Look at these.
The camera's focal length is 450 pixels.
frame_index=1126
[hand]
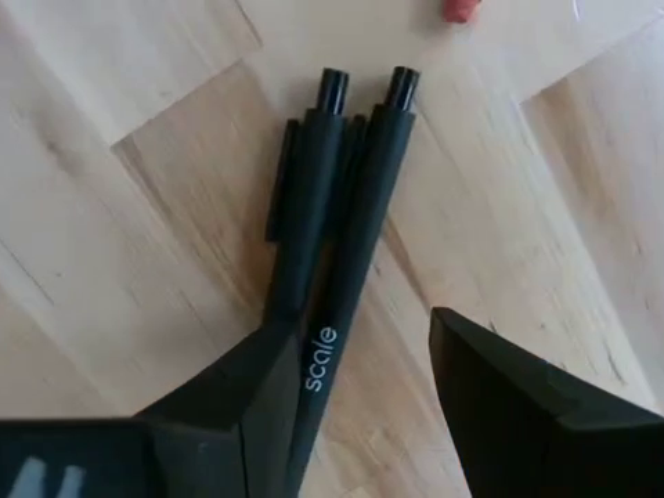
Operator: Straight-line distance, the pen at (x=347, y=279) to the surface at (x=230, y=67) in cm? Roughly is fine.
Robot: 6
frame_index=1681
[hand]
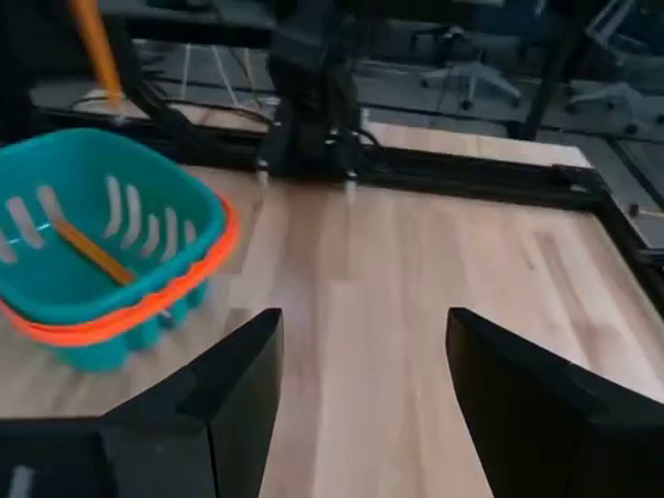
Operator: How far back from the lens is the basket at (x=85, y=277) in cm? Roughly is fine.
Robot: 39
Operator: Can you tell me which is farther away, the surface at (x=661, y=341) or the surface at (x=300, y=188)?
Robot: surface at (x=300, y=188)
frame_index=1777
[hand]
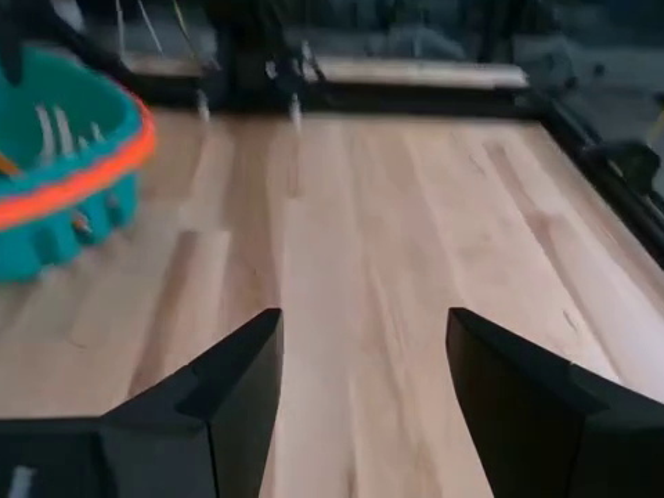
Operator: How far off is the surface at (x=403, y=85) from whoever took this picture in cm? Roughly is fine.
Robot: 60
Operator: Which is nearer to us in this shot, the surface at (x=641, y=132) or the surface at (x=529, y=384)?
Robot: surface at (x=529, y=384)
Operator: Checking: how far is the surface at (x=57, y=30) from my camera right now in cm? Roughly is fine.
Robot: 47
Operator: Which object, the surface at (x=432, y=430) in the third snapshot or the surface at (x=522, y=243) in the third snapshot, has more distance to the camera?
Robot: surface at (x=522, y=243) in the third snapshot
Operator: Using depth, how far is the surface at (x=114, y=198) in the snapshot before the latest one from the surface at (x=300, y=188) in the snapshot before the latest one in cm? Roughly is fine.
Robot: 21
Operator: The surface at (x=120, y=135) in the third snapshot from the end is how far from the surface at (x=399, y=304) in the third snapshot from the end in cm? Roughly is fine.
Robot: 8
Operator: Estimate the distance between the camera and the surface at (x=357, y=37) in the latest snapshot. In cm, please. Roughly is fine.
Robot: 311
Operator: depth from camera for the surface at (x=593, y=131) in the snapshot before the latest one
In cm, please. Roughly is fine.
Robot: 280
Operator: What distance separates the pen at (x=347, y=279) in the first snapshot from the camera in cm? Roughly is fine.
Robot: 11
